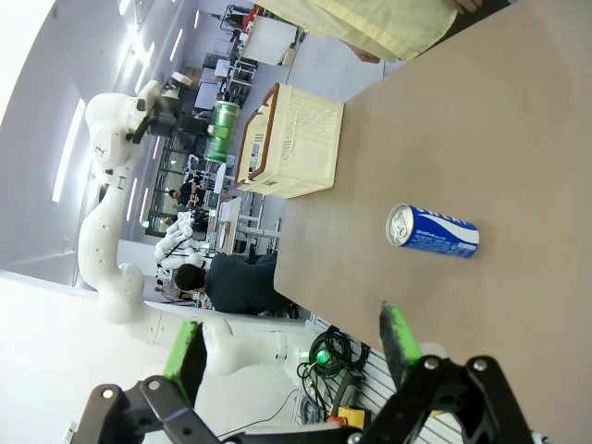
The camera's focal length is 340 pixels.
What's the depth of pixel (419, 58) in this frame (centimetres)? Approximately 60.2 cm.
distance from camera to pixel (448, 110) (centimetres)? 51.1 cm from the camera.
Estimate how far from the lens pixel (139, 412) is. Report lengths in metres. About 0.085 m.
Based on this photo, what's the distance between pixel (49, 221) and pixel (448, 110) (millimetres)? I'd say 3221 mm.
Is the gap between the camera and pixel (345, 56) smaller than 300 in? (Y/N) Y
